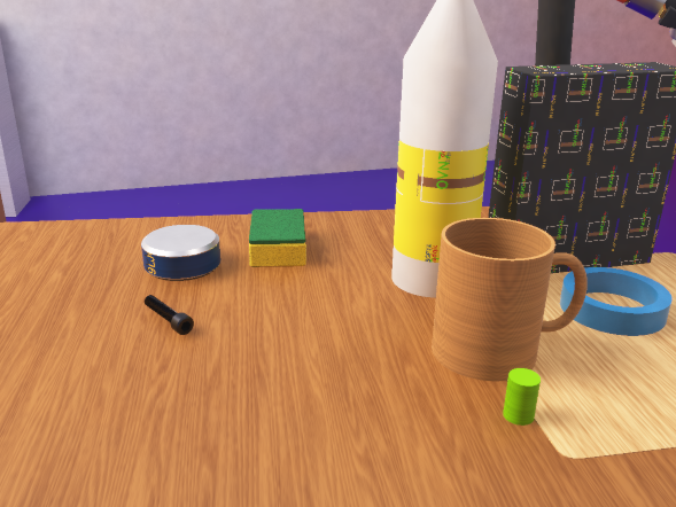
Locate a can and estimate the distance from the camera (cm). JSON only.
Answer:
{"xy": [180, 252], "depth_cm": 70.9}

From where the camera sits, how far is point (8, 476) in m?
0.450

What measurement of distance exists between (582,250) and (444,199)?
201mm

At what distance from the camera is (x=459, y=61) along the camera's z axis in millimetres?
601

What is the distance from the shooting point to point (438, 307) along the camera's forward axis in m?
0.573

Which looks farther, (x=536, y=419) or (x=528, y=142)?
(x=528, y=142)

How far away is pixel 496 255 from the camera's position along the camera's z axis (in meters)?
0.609

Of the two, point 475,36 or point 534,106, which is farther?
point 534,106

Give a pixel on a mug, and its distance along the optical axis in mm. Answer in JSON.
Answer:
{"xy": [496, 296], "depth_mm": 529}

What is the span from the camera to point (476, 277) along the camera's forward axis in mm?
528

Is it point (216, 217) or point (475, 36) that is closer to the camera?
point (475, 36)

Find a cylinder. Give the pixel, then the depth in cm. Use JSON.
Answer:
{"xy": [521, 396], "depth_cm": 49.8}

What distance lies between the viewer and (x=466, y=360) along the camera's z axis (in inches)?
22.05

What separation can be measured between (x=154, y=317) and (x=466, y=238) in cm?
30.7

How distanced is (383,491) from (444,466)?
51mm

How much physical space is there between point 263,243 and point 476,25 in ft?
1.034

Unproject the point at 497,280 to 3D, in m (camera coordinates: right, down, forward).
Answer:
(0.124, 0.021, 0.523)

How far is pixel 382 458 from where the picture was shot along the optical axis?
47.4 centimetres

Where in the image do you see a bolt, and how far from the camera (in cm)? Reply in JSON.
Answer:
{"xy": [170, 316], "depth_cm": 62.8}

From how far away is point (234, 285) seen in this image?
0.716 metres

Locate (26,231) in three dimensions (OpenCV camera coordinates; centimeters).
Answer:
(-39.3, -2.8, 84.5)
